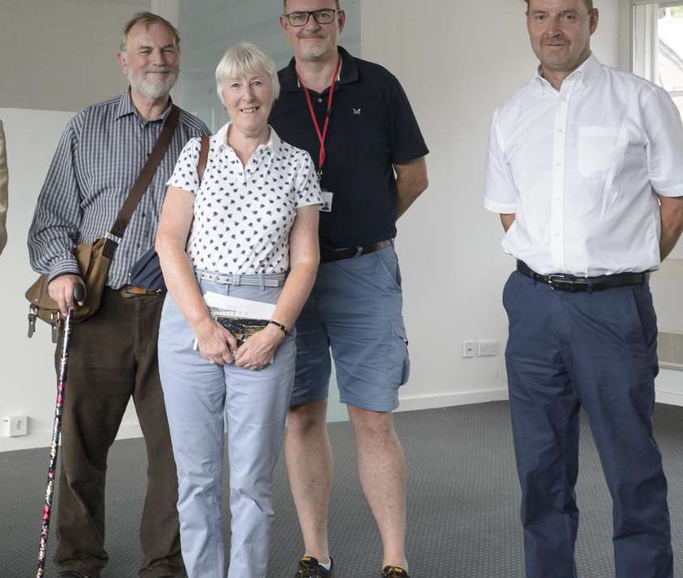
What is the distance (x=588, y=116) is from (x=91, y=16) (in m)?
5.02

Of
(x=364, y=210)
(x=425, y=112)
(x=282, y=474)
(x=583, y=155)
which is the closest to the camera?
(x=583, y=155)

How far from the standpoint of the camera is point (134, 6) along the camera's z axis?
6.36m

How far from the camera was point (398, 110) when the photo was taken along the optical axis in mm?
3392

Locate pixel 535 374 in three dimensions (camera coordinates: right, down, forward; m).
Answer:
(0.51, 0.23, 2.87)

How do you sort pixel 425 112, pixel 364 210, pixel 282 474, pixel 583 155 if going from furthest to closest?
pixel 425 112 → pixel 282 474 → pixel 364 210 → pixel 583 155

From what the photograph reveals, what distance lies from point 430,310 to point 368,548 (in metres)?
3.39

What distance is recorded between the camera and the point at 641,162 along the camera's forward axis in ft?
9.18

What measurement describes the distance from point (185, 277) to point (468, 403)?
4913 mm

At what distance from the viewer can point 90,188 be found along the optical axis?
11.1 feet

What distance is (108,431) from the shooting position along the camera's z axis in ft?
11.3

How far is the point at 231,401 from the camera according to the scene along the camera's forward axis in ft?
9.39

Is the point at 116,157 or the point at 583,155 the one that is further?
the point at 116,157

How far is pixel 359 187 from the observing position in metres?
3.30

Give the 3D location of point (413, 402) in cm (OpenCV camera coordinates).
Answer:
(48, 76, 721)

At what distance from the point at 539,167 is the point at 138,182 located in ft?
4.11

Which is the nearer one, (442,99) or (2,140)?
(2,140)

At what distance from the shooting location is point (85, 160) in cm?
339

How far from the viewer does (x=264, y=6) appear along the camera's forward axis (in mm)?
6391

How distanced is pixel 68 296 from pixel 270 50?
12.0ft

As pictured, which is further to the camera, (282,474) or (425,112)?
(425,112)

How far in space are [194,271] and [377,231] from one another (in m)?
0.70

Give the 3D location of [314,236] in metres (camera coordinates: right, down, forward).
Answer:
(-0.08, -0.14, 2.95)
